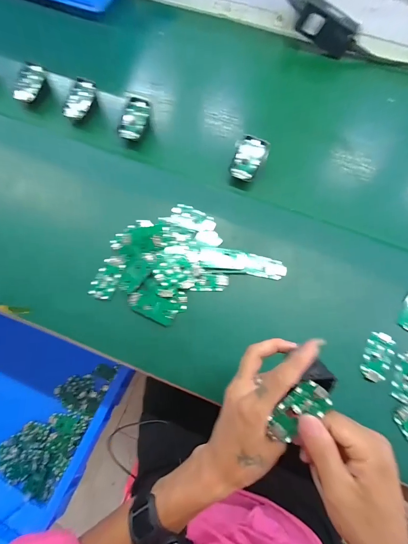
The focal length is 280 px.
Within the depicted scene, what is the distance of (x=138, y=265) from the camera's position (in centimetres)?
40.4

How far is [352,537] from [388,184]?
0.98 meters

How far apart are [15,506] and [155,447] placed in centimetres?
40.8

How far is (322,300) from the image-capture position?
400 millimetres

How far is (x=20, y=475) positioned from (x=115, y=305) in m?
0.57

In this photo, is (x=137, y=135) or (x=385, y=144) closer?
(x=137, y=135)

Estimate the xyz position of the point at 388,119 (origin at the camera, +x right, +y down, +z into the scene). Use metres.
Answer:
(0.466, -0.387, 0.706)

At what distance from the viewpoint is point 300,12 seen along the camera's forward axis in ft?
1.67

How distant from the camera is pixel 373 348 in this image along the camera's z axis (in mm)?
379

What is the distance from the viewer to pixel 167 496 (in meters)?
0.28

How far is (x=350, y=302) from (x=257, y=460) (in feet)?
0.81

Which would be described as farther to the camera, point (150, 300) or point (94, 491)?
point (94, 491)

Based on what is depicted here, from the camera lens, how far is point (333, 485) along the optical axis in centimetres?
22.5

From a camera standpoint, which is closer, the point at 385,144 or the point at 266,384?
the point at 266,384

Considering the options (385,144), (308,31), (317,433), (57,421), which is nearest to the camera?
(317,433)

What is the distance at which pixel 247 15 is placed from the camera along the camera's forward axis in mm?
588

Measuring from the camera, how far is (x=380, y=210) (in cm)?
93.9

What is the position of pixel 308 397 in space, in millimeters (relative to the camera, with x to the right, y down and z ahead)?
(96, 115, 255)

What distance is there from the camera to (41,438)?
668mm

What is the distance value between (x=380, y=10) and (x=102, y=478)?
5.131 ft

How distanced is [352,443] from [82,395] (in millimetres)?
665

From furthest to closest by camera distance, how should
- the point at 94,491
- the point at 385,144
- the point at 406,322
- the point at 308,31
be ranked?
the point at 94,491
the point at 385,144
the point at 308,31
the point at 406,322

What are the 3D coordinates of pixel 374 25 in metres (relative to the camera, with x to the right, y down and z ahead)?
(0.380, -0.549, 0.622)
